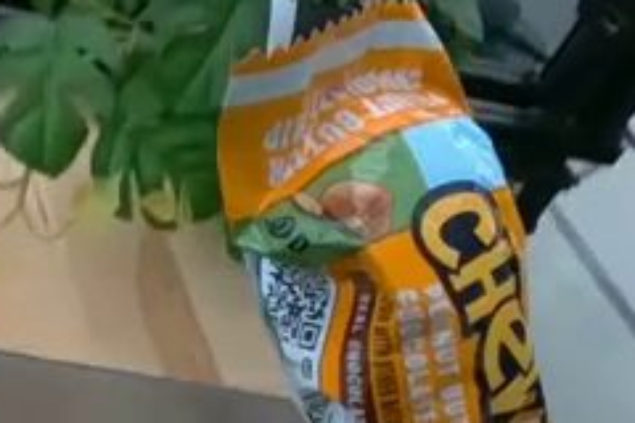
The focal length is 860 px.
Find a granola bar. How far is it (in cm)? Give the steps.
Position in the image: (411, 342)
Edge pixels: (309, 419), (537, 375)
Span in the image = √((537 - 309)² + (419 - 375)²) = 232 px
Real span ≈ 2.3 cm
Depth = focal length × real span / span in the image = 860 × 2.3 / 232 = 8.5 cm
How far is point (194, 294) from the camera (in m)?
0.340
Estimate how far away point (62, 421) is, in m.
0.190
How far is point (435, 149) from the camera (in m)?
0.080
